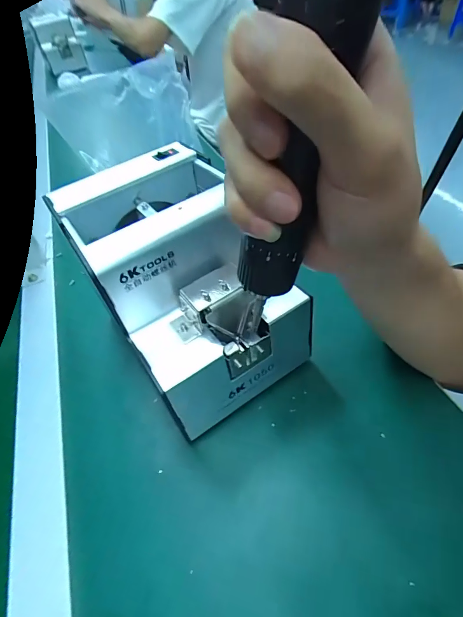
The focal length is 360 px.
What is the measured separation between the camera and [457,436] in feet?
0.880

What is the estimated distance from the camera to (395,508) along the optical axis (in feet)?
0.823

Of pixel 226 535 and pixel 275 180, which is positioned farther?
pixel 226 535

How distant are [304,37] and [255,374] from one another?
21.5 centimetres

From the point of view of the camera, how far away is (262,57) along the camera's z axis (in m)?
0.117

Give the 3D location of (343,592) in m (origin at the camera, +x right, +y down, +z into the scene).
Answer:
(0.069, 0.175, 0.221)

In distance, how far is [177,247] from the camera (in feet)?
0.772

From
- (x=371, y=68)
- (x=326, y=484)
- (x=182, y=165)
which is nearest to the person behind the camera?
(x=371, y=68)

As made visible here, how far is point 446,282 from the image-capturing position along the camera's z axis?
217 mm

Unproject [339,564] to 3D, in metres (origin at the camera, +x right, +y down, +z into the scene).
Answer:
(0.070, 0.165, 0.231)

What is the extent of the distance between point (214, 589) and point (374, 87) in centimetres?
27.9

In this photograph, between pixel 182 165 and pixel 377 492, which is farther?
pixel 182 165

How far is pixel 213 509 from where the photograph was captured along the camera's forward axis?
25.0 cm

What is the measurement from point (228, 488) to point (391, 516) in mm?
114

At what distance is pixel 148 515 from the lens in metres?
0.251

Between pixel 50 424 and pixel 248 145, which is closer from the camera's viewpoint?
pixel 248 145

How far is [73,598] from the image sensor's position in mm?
220

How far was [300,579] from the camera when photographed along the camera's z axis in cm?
22.4

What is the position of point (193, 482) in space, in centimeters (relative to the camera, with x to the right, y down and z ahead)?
(-2.8, 12.7, 26.2)

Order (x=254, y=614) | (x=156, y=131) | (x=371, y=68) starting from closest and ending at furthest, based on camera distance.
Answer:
(x=371, y=68) → (x=254, y=614) → (x=156, y=131)

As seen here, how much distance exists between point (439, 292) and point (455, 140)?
0.277 feet

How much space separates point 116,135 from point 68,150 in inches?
2.39

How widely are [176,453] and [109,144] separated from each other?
36.2 cm
